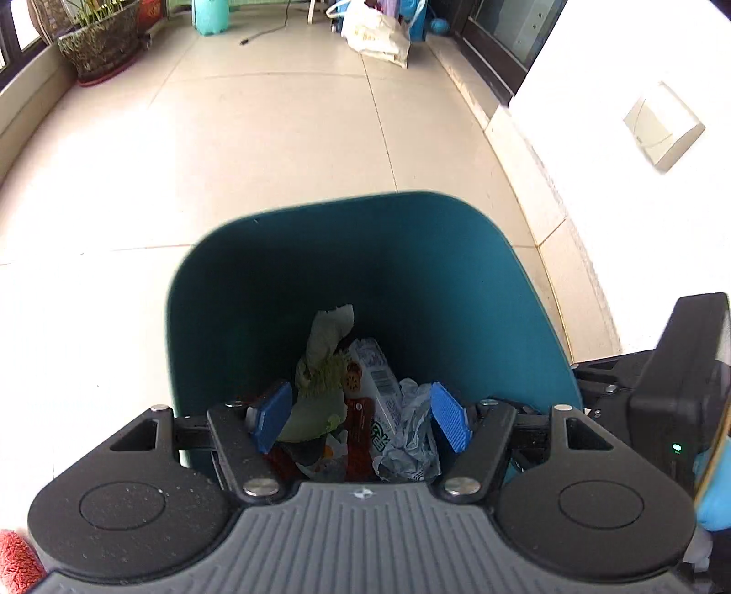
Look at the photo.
- What's the distance between the cabbage leaf near <327, 338> and the white wall near <616, 136>? Round it. Reply in plain English.
- Around 55 cm.
- How far is the white shopping bag near <375, 36> located from the point at <423, 365>? Round it. Reply in plain English.
- About 96 cm.
- Are the camera and the white wall near <616, 136> separated by more than 30 cm?
- yes
- Of the teal trash bin near <411, 255> and the white snack wrapper near <375, 379>, which has the smaller depth? Reply in plain English.
- The closer one is the teal trash bin.
- depth from camera for the crumpled grey wrapper near <411, 425>
Round it. Reply in plain English.
- 33 cm.
- For this image, is the white shopping bag near <375, 36> less than 200 cm away from the camera?
- yes
- Say the depth of the point at <192, 117>. Round it. Reply in plain English.
- Roughly 63 cm.
